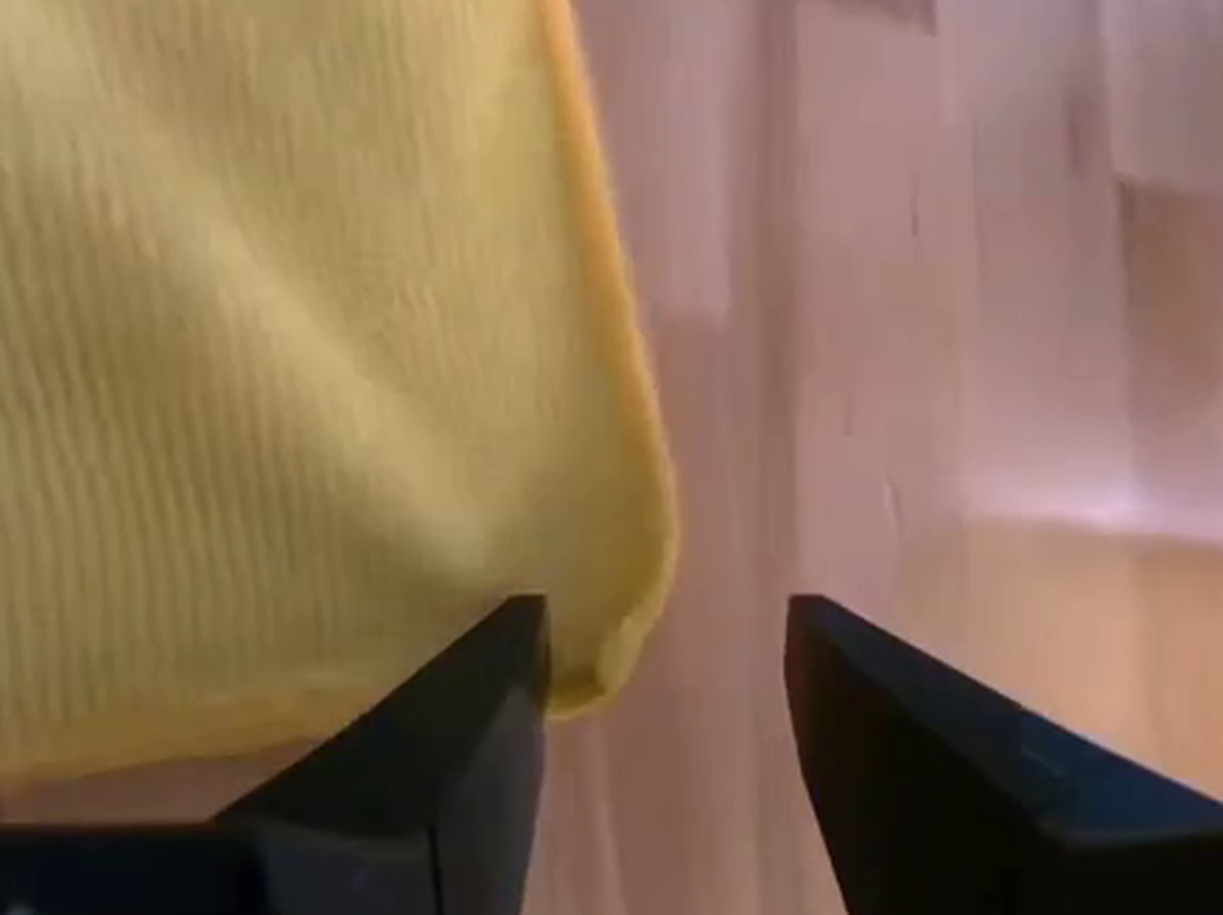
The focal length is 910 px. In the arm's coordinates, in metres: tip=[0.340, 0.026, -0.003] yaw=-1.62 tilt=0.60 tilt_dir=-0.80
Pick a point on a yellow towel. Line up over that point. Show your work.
Yellow towel: at (166, 379)
Spot straight below the gripper: (637, 629)
Offset right in the image ≈ -0.055 m
Offset up in the image ≈ 0.028 m
Image right, in the arm's axes = (cos(yaw), sin(yaw)) = (cos(-1.62), sin(-1.62)) = (-0.049, -0.999)
Image up, in the arm's axes = (-sin(yaw), cos(yaw)) = (0.999, -0.049)
Move = offset right · image right + offset up · image up = -0.055 · (-0.049, -0.999) + 0.028 · (0.999, -0.049) = (0.031, 0.054) m
New position = tip + move = (0.340, 0.026) + (0.031, 0.054) = (0.371, 0.080) m
Distance to move = √(0.031² + 0.054²) = 0.062 m
Already lined up (within 0.02 m)? 0.062 ≥ 0.02, so no
